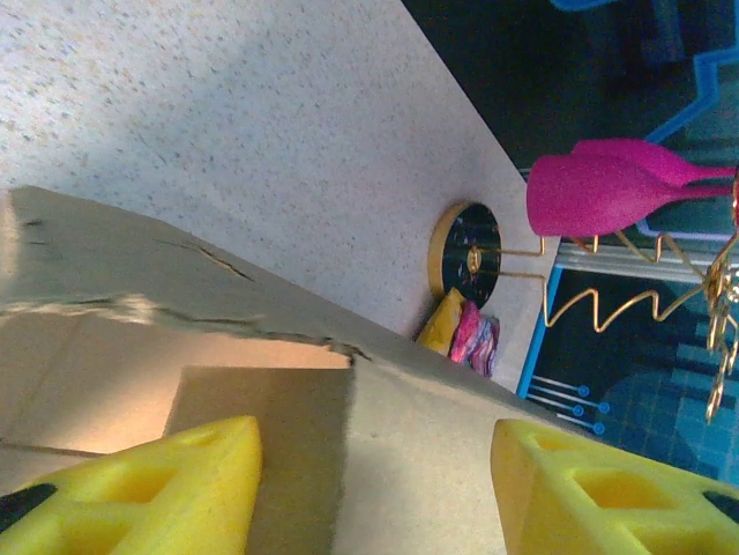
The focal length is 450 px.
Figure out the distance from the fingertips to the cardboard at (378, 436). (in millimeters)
6 millimeters
